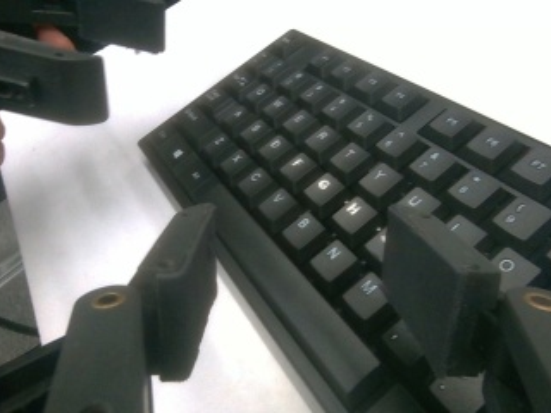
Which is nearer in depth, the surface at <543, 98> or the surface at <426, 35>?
Looks like the surface at <543, 98>.
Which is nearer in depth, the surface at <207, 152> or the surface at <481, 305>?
Looks like the surface at <481, 305>.
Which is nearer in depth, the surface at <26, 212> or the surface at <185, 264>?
Looks like the surface at <185, 264>.
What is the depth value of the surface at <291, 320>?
5.2 inches, roughly.
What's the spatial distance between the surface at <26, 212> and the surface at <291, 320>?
About 8.0 inches apart.
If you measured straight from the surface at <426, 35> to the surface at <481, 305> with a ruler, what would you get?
About 8.4 inches, straight-line.
